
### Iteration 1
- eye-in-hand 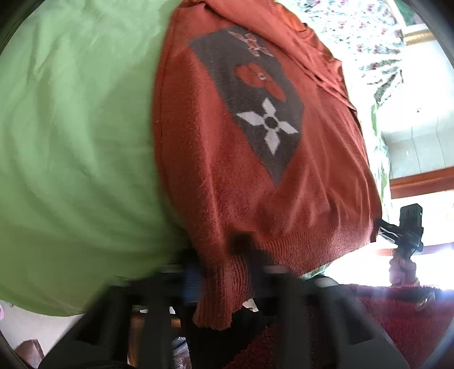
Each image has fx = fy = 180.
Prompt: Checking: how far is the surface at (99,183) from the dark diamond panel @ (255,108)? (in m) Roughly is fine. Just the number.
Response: 0.16


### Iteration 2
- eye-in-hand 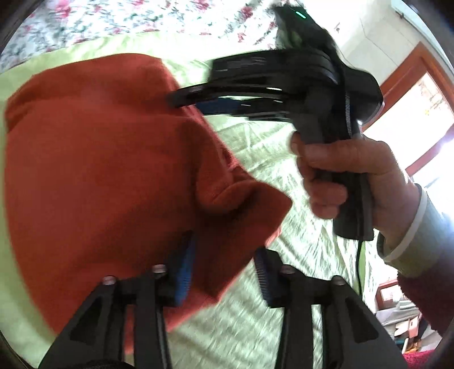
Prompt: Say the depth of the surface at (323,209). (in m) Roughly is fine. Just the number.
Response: 0.11


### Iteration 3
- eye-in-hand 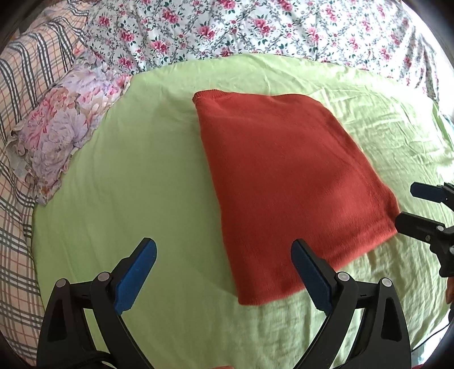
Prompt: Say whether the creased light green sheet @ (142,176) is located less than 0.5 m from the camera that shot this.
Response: Yes.

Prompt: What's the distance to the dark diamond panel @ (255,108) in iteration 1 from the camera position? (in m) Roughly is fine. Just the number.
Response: 0.16

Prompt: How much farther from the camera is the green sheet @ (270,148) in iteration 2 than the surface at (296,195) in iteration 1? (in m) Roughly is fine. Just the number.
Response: 0.08

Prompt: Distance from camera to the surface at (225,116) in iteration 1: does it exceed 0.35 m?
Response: No.

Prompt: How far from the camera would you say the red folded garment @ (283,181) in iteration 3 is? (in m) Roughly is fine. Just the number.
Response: 0.19

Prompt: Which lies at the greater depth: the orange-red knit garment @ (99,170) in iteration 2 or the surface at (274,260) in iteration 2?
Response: orange-red knit garment @ (99,170) in iteration 2

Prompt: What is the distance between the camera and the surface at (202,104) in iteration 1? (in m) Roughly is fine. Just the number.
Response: 0.12

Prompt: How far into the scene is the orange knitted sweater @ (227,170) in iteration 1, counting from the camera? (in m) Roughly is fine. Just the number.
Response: 0.13

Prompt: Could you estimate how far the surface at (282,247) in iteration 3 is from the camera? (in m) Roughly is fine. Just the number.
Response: 0.16

